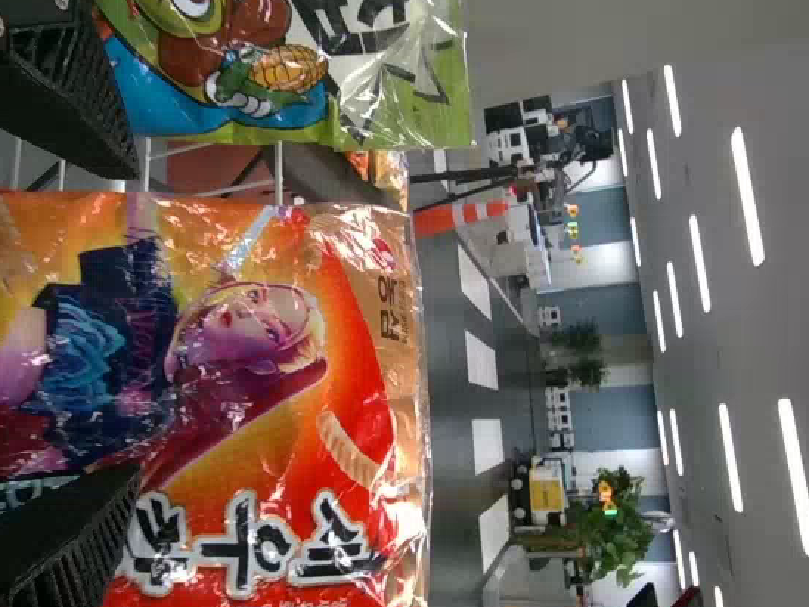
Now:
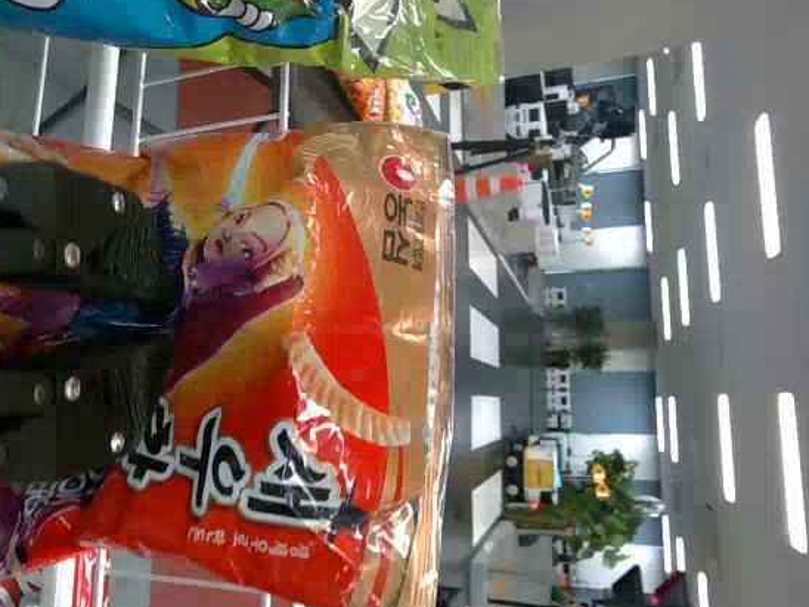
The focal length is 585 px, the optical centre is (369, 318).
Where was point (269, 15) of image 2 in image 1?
[268, 104]
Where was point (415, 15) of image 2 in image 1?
[394, 94]
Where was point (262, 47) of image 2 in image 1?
[262, 130]
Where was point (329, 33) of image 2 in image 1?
[321, 115]
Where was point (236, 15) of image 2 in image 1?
[239, 105]
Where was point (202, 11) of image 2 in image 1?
[210, 104]
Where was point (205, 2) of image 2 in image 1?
[213, 97]
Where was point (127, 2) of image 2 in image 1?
[145, 101]
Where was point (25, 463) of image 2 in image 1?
moved
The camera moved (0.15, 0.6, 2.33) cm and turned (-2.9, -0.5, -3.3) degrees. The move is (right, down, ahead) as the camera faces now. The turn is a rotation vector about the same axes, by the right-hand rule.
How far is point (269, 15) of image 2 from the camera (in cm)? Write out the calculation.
Match in image 1: (268, 104)
Lens distortion: small
With the camera's turn undone = (268, 104) rotated by (2.9, 0.5, 3.3) degrees = (285, 65)
Shift in y = 65 - 15 = 50 px
Pixels from centre = 65 - 318 = -253 px
Depth = (focal length * move down - pixels from centre * move ahead) / shift = (585 * 0.6 - (-253) * 2.33) / 50 = (351 - (-589.49)) / 50 = 940.49 / 50 = 18.8 cm
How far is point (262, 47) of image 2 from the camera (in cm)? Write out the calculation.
Match in image 1: (262, 130)
Lens distortion: small
With the camera's turn undone = (262, 130) rotated by (2.9, 0.5, 3.3) degrees = (277, 91)
Shift in y = 91 - 47 = 44 px
Pixels from centre = 91 - 318 = -227 px
Depth = (focal length * move down - pixels from centre * move ahead) / shift = (585 * 0.6 - (-227) * 2.33) / 44 = (351 - (-528.91)) / 44 = 879.91 / 44 = 20.0 cm
